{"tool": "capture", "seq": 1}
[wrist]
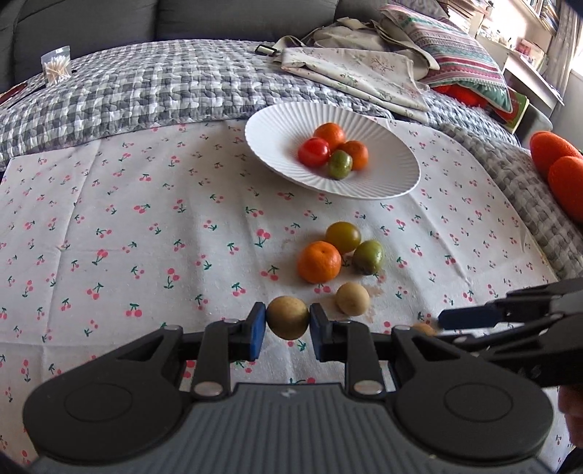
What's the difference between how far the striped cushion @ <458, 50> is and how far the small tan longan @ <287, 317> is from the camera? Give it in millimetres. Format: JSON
{"estimate_mm": 344}
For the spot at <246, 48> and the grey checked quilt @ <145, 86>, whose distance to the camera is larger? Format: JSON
{"estimate": "spot at <246, 48>"}
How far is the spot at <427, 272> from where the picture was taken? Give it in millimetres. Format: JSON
{"estimate_mm": 245}
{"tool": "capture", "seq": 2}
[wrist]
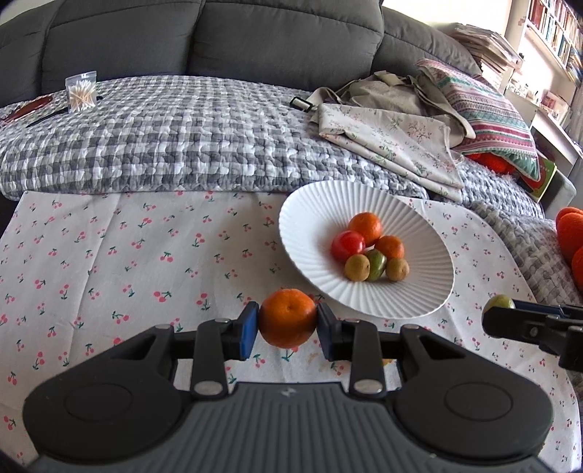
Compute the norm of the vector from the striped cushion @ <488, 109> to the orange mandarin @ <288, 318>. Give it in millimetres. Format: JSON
{"estimate_mm": 765}
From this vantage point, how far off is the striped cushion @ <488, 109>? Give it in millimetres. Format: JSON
{"estimate_mm": 507}
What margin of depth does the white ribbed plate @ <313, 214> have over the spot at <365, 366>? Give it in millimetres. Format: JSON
{"estimate_mm": 253}
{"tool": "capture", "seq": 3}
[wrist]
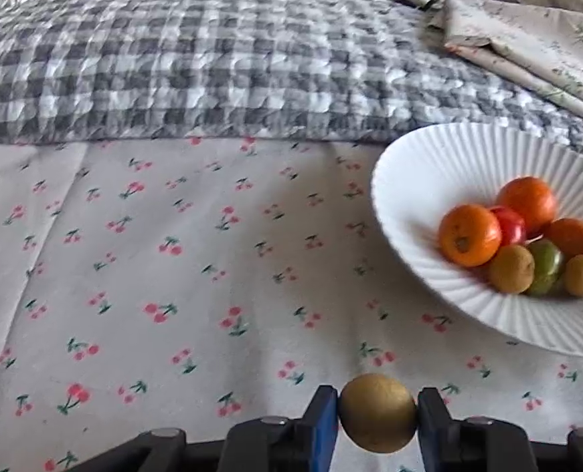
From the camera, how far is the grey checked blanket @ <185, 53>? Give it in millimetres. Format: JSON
{"estimate_mm": 378}
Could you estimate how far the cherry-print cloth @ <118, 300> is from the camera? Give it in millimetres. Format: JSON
{"estimate_mm": 264}
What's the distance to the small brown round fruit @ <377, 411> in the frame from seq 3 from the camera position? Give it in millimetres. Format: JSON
{"estimate_mm": 130}
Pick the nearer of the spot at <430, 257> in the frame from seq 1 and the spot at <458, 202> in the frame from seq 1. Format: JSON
{"estimate": "spot at <430, 257> in the frame from seq 1"}
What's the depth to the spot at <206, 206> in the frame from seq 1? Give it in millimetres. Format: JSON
{"estimate_mm": 252}
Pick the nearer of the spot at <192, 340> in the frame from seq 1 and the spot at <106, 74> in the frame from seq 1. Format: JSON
{"estimate": "spot at <192, 340> in the frame from seq 1"}
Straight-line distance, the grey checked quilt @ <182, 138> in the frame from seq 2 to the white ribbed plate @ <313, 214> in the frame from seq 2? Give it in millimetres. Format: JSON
{"estimate_mm": 214}
